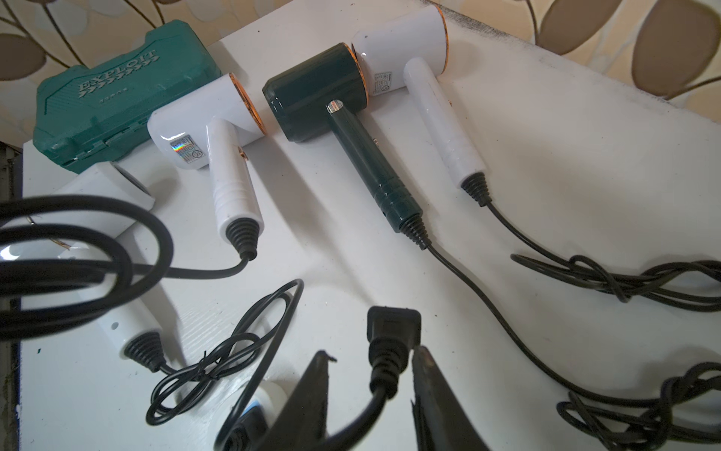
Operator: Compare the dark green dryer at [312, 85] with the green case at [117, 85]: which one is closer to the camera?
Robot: the dark green dryer
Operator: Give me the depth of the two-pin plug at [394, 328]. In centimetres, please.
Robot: around 10.6 cm
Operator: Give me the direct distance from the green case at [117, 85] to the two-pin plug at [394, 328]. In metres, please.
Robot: around 0.519 m
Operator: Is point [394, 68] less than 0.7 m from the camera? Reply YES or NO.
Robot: YES
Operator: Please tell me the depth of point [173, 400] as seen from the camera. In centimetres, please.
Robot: around 21.3 cm
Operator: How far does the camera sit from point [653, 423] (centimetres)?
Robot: around 16.1 cm
